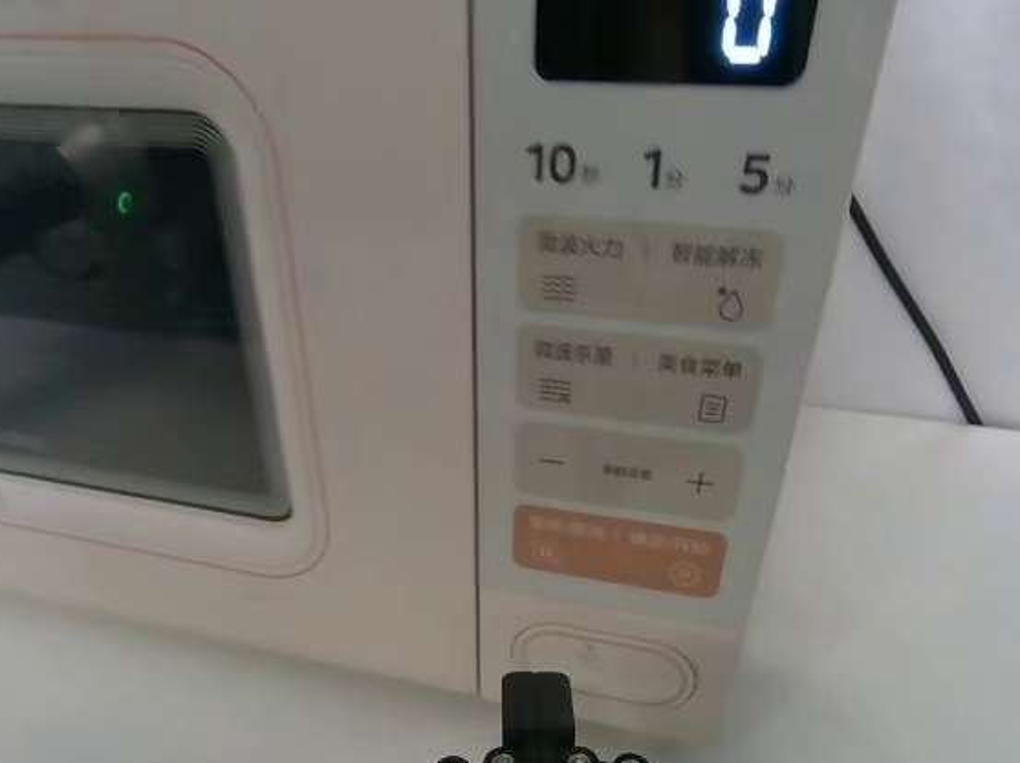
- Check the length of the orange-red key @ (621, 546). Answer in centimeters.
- 5.9 cm
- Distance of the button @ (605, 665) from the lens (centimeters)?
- 23.1 cm
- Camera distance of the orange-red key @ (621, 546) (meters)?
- 0.205 m
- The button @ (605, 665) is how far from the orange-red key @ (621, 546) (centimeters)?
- 4.9 cm
